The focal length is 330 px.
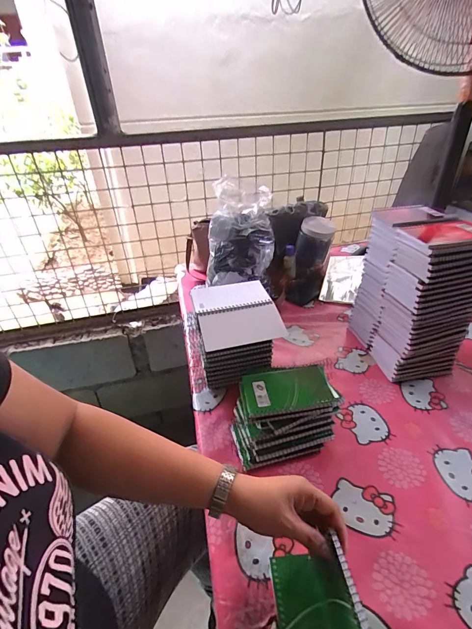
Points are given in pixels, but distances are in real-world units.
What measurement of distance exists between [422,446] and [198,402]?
1.260 feet

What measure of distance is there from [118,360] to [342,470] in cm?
90.1

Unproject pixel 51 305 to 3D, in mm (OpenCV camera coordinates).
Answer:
(-597, -29, 1050)

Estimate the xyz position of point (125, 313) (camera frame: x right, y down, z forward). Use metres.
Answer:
(-0.385, -0.003, 1.137)

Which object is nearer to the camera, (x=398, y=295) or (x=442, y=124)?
(x=398, y=295)

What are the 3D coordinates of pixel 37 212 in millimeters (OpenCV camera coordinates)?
(-557, -286, 910)

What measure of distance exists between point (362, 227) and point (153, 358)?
0.90 meters

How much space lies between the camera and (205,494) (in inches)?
14.78

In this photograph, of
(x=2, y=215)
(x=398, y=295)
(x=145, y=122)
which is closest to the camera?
(x=398, y=295)

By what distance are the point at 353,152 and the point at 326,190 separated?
0.437ft

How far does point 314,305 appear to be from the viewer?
85.7 centimetres

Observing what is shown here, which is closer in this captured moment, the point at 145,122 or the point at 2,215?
the point at 2,215

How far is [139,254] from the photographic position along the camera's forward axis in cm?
104.6

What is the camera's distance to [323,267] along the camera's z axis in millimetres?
1012

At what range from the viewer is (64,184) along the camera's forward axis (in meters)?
0.89

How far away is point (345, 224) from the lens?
1.17 meters

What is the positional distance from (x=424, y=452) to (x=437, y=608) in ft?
0.66

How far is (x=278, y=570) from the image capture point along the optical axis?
1.289 ft

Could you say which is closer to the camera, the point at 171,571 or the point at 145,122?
the point at 171,571

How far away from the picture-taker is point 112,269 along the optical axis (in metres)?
1.05

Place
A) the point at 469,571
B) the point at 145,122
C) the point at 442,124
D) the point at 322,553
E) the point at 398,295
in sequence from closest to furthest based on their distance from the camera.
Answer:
the point at 322,553 < the point at 469,571 < the point at 398,295 < the point at 442,124 < the point at 145,122

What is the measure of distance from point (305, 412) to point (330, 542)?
0.17 metres

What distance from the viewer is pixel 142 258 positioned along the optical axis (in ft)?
3.45
